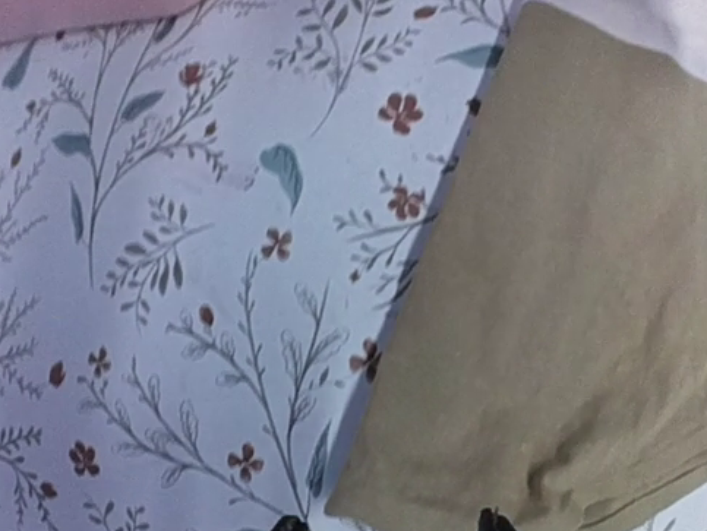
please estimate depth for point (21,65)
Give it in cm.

Roughly 22.0 centimetres.

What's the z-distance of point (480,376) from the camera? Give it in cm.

Roughly 16.8 centimetres.

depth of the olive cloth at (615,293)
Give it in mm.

Roughly 164 millimetres.

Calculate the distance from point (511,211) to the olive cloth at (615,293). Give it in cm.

Roughly 4.9 centimetres.

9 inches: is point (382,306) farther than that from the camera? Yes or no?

No.

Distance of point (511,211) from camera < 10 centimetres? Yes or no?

No.

